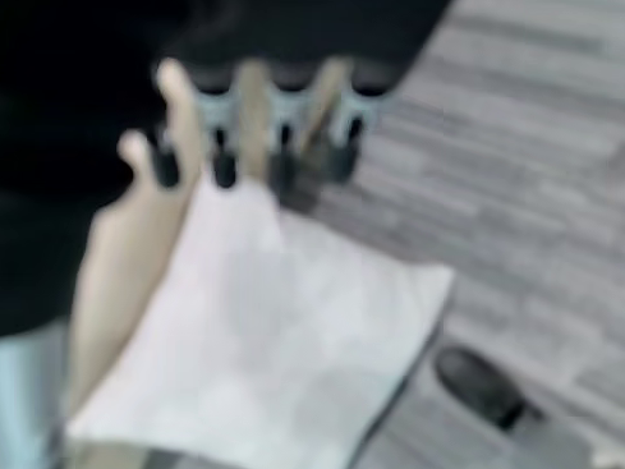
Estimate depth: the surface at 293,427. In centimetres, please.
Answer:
Depth: 56 centimetres.
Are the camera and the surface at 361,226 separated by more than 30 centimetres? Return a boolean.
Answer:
true
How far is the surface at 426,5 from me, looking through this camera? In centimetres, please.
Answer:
Close to 8 centimetres.
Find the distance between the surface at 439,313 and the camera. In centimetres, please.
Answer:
It's 62 centimetres away.
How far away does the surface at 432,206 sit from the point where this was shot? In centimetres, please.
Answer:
The camera is 68 centimetres from the surface at 432,206.
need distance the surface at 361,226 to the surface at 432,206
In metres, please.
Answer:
About 0.12 metres, straight-line.
